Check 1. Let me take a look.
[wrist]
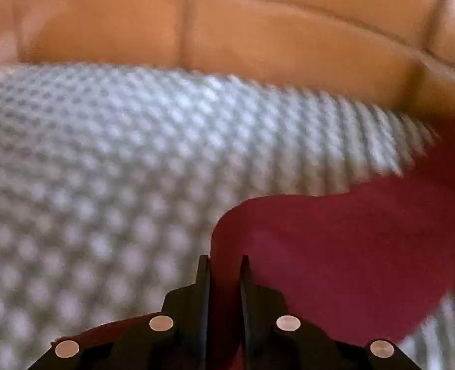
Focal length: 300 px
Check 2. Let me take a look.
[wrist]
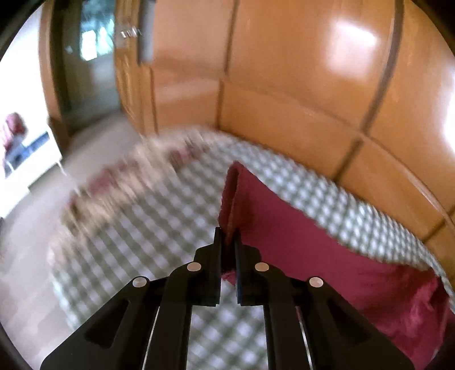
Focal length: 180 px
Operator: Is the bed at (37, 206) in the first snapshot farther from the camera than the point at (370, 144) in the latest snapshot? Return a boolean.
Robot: false
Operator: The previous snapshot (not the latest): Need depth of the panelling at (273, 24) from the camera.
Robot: 0.365 meters
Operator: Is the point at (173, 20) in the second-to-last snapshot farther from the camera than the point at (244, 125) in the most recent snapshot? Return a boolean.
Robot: false
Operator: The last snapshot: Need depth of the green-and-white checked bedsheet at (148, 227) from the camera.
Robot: 0.230 meters
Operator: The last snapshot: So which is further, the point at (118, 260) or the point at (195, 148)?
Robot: the point at (195, 148)
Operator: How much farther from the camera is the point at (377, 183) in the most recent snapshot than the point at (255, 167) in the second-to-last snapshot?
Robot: 0.044 meters
